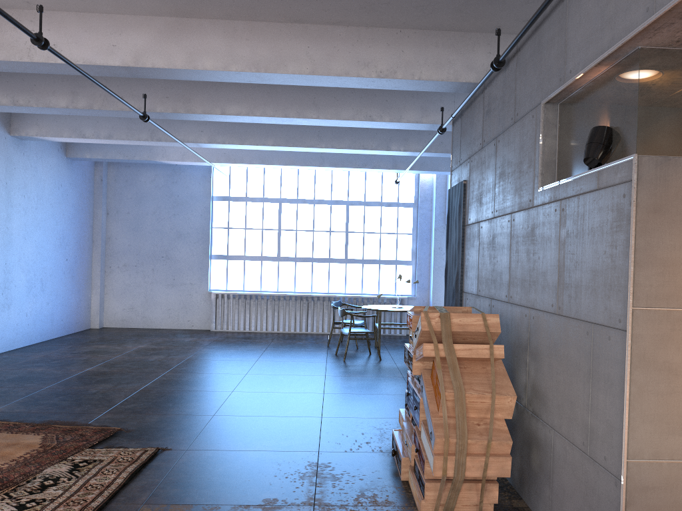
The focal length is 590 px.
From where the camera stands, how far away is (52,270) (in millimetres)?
10966

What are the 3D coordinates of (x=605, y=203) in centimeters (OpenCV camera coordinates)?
(121, -33, 298)

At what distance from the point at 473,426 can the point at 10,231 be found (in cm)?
887

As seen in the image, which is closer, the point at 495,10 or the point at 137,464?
the point at 137,464

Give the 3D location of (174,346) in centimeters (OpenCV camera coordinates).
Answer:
(-343, 140, 1059)

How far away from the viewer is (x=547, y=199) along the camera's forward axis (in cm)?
380

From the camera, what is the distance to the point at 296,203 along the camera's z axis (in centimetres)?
1333

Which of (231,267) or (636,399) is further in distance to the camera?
(231,267)

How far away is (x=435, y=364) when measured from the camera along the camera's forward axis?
3851mm

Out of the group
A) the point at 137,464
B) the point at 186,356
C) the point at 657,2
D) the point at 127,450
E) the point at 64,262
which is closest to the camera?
the point at 657,2

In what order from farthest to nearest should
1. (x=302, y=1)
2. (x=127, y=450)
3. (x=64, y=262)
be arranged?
1. (x=64, y=262)
2. (x=302, y=1)
3. (x=127, y=450)

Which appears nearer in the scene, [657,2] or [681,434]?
[657,2]

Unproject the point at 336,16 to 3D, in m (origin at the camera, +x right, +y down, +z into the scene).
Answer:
(-0.28, -2.42, 5.66)

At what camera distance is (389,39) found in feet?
19.4

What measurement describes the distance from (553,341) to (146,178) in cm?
1144

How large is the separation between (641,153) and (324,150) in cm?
737

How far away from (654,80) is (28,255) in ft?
33.5

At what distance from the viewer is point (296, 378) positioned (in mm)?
8048

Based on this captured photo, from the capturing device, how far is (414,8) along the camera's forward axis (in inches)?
214

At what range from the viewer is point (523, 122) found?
4327 millimetres

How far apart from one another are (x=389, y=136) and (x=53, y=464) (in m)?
7.01

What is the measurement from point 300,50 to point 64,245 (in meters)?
7.79

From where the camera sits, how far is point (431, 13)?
5.54 meters
